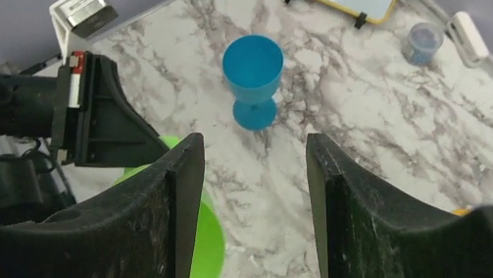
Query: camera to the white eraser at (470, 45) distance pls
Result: 69.1 cm.
